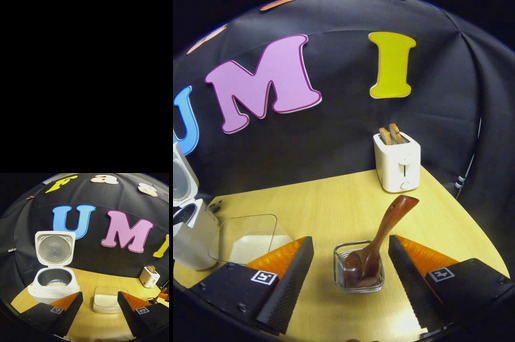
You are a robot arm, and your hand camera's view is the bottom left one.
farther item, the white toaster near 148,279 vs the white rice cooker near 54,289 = the white toaster
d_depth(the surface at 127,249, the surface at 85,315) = 21 cm
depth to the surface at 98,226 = 46 cm
